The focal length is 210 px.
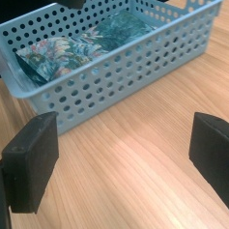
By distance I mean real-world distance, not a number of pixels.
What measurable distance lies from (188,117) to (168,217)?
12.0cm

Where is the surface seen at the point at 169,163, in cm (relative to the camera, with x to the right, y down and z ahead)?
(5.7, 5.2, 22.2)

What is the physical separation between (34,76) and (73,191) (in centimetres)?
19.5

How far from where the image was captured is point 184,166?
0.218 m

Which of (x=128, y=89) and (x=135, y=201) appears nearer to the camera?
(x=135, y=201)

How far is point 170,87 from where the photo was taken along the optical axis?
296mm

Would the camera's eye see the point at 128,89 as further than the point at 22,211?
Yes

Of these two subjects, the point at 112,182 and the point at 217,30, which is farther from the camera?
the point at 217,30

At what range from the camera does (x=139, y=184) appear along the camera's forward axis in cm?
21.3

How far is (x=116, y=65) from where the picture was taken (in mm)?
240

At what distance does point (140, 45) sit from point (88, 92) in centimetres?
8.1

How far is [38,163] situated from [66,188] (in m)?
0.158

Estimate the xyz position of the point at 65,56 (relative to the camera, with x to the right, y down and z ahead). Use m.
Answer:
(-0.072, -0.084, 0.303)

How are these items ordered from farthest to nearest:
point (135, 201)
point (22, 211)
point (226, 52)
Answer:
point (226, 52)
point (135, 201)
point (22, 211)

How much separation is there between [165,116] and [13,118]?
0.214 m

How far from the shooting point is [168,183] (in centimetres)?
20.9

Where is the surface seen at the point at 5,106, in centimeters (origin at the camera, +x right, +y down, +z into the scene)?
(-17.0, -1.2, 32.0)

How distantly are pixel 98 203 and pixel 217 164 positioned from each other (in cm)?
15.0

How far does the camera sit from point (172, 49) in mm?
282

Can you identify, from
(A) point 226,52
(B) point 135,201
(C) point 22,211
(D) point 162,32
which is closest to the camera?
(C) point 22,211

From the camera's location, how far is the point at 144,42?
24.1cm

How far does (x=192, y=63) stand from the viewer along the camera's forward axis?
32.4 cm

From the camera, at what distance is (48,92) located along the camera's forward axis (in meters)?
0.213
